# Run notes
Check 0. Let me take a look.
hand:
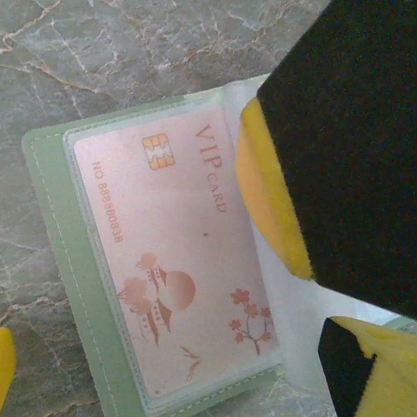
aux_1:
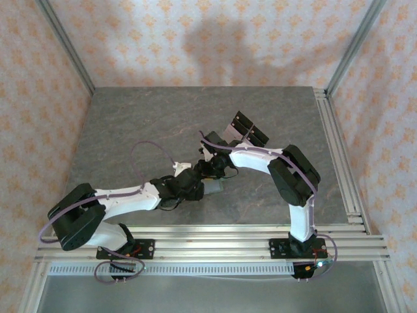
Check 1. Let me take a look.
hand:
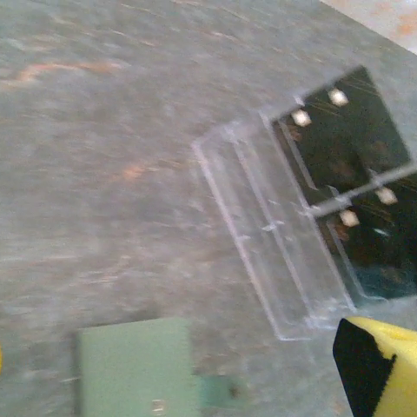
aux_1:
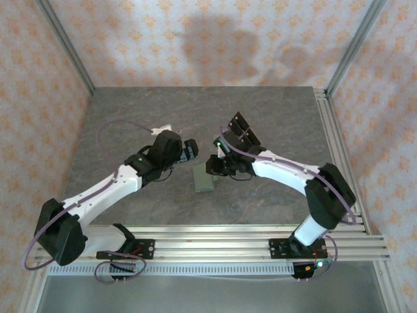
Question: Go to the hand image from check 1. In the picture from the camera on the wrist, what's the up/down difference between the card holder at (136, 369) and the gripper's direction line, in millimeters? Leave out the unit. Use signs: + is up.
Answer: -139

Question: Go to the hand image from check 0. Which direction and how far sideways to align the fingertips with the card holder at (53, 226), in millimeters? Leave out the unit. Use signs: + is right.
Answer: -37

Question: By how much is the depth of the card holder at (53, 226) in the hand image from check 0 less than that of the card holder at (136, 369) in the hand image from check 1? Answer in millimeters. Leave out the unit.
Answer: 134

